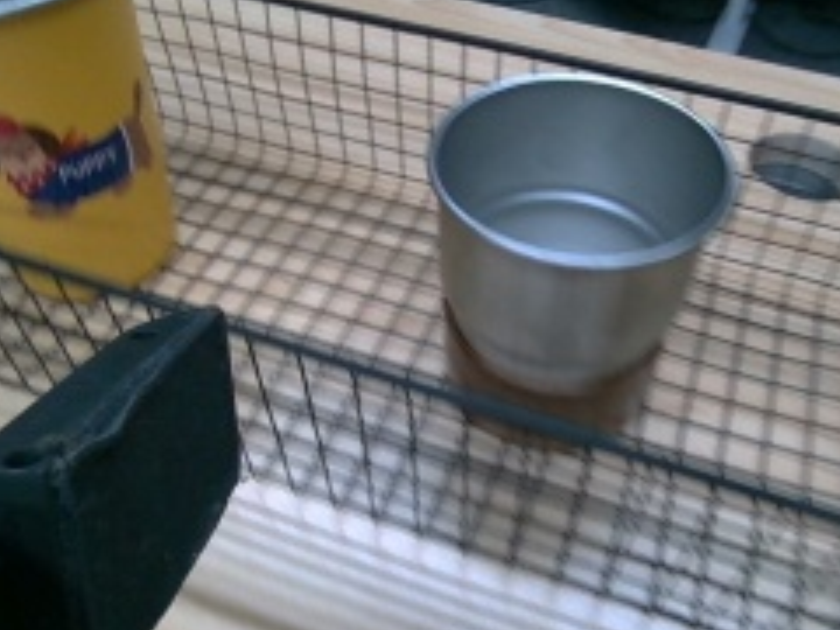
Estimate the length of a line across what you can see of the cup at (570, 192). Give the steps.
Real size ≈ 9.1 cm
Edge pixels: (483, 362), (627, 82)
Apparent size = √((627 − 483)² + (362 − 82)²) = 315 px
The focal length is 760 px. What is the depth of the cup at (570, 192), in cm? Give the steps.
Distance = focal length × real size ÷ apparent size = 760 × 9.1 ÷ 315 = 22.0 cm
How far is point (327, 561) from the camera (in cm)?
21.1
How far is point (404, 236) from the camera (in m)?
0.299
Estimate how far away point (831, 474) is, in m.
0.232
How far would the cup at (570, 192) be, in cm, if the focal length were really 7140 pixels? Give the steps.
Distance = focal length × real size ÷ apparent size = 7140 × 9.1 ÷ 315 = 206.3 cm
